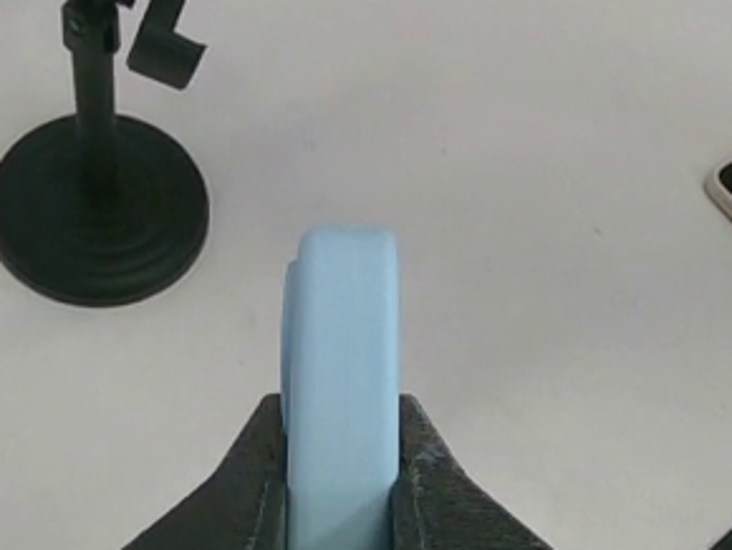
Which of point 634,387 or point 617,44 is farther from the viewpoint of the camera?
point 617,44

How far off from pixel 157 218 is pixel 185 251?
0.022m

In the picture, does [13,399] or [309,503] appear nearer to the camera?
[309,503]

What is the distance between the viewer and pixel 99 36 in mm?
392

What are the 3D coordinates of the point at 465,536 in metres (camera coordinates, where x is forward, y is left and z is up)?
(0.090, -0.009, -0.024)

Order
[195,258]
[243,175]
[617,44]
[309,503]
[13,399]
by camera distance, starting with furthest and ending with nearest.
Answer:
[617,44] > [243,175] > [195,258] > [13,399] > [309,503]

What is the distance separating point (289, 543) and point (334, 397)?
0.061 ft

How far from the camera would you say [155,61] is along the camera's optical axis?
33.9 centimetres

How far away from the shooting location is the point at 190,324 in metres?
0.497

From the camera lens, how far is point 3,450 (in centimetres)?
44.7

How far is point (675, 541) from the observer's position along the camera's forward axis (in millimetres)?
492

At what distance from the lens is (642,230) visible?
585mm

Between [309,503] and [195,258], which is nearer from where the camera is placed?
[309,503]

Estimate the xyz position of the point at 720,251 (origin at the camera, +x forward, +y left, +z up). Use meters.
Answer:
(0.591, -0.211, 0.014)

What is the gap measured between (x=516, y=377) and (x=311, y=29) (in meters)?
0.250

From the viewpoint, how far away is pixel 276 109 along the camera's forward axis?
575 mm

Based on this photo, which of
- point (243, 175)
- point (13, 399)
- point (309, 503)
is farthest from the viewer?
point (243, 175)

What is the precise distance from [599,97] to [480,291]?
0.571 feet

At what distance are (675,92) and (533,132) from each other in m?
0.112

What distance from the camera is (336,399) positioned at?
11.2 centimetres

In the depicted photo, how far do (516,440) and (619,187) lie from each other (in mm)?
184

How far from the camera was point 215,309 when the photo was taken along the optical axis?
504mm

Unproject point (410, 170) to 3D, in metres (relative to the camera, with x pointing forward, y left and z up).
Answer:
(0.573, -0.025, 0.060)
